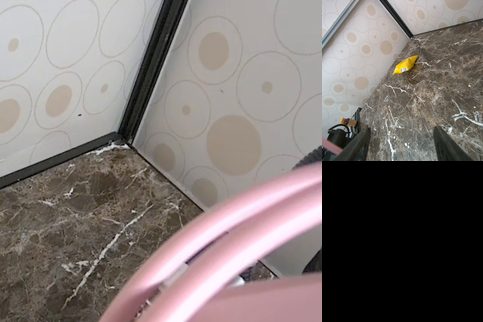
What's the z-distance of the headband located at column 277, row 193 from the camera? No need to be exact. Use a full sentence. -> The headband located at column 277, row 193 appears at a camera distance of 3 in.
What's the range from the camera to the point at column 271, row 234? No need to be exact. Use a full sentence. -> In camera coordinates, the point at column 271, row 234 has a depth of 3 in.
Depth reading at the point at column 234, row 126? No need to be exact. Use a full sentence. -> Measured from the camera, the point at column 234, row 126 is 31 in away.
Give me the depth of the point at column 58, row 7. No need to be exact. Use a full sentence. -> The point at column 58, row 7 sits 24 in from the camera.
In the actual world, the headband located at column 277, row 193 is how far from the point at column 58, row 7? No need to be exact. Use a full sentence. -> The estimated distance from the point at column 58, row 7 to the headband located at column 277, row 193 is 23 in.
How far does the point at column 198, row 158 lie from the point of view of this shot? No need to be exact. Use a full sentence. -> From where the picture was taken, the point at column 198, row 158 is about 34 in away.
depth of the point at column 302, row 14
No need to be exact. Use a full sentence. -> The distance between the camera and the point at column 302, row 14 comes out to 27 in.
